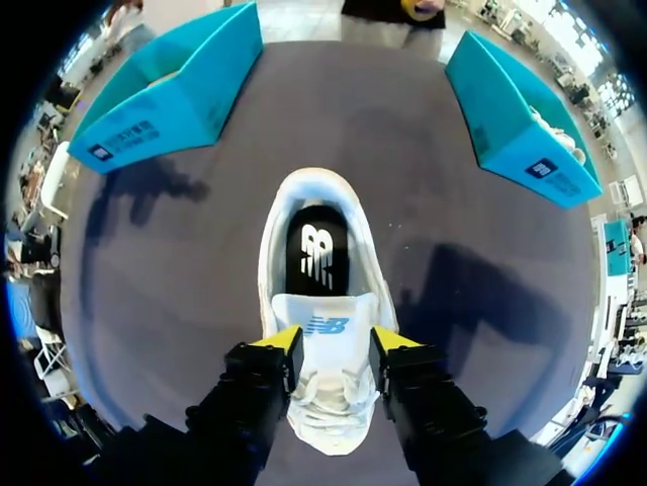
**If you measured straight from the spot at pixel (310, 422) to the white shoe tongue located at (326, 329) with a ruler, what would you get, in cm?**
9.1 cm.

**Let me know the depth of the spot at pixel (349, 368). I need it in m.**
0.140 m.

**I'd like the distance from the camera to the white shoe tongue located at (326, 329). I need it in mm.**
135 mm.

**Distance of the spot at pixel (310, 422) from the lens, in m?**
0.132 m.

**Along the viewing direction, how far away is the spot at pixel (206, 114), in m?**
0.198 m.

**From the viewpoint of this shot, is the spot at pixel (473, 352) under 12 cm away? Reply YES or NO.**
NO.

